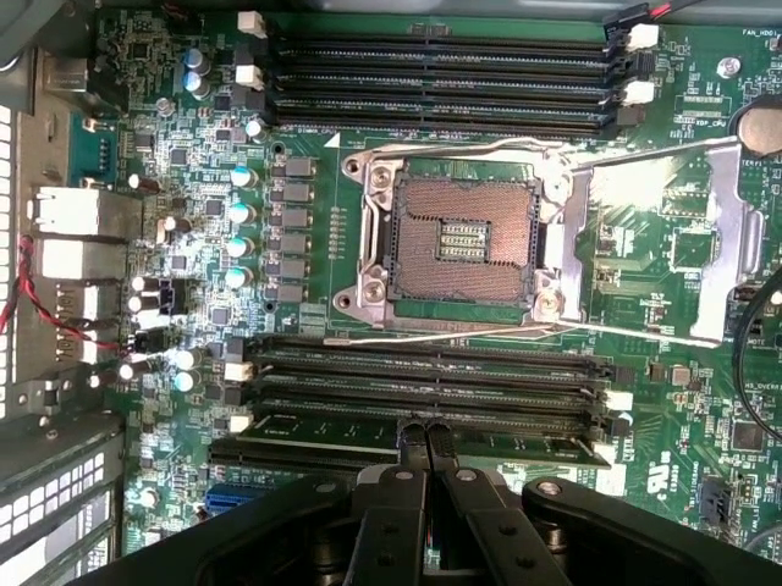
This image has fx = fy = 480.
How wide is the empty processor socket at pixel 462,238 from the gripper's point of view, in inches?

2.2

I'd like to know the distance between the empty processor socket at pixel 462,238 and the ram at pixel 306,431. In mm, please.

98

